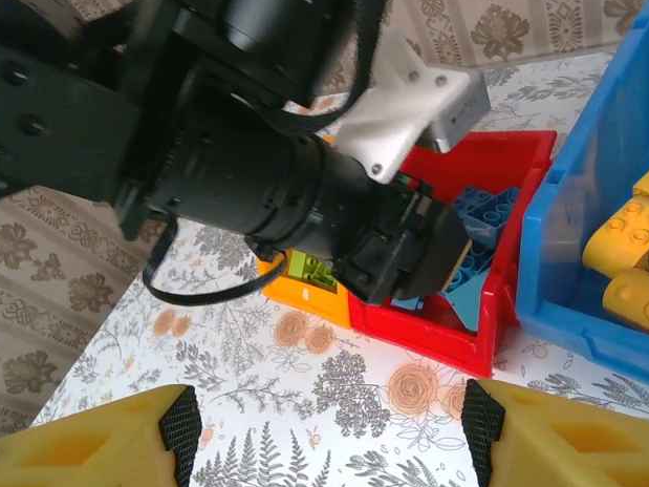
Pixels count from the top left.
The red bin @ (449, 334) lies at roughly 28.4 cm from the camera.
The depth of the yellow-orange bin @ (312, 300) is 37.7 cm.
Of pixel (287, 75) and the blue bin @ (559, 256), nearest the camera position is pixel (287, 75).
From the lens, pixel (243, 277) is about 51.1 cm away.
